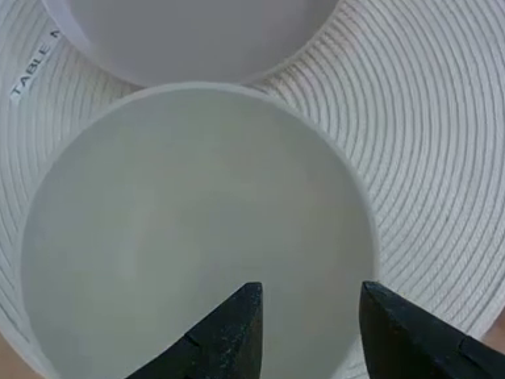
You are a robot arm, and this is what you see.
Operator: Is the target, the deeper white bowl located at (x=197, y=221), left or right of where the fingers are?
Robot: left
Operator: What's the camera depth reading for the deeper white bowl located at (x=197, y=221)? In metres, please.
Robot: 0.246
